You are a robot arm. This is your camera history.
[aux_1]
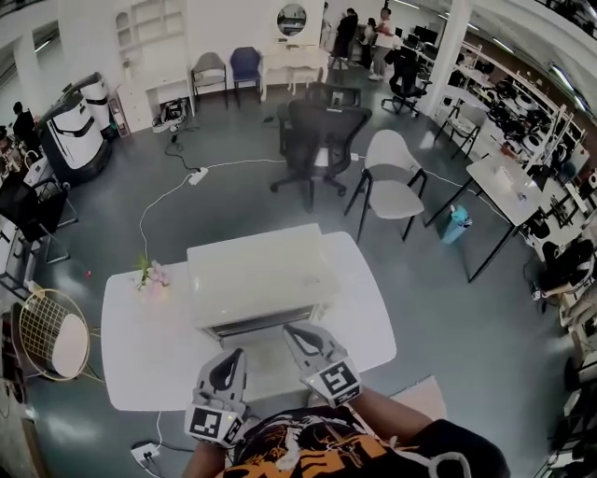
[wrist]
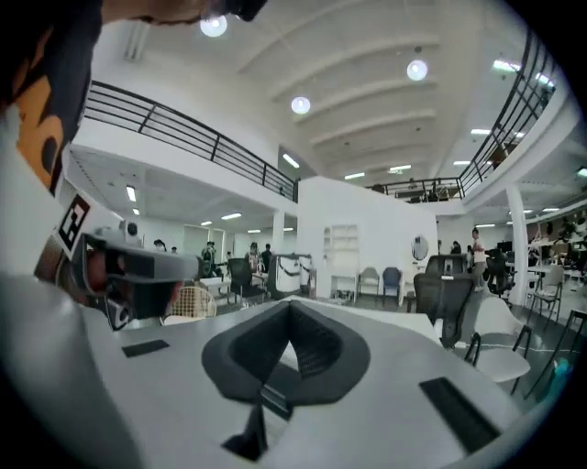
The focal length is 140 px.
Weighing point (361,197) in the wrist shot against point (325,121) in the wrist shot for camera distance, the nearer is point (361,197) in the wrist shot.
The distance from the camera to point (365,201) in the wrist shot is 3.32 metres.
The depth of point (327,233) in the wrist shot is 3.68 metres.
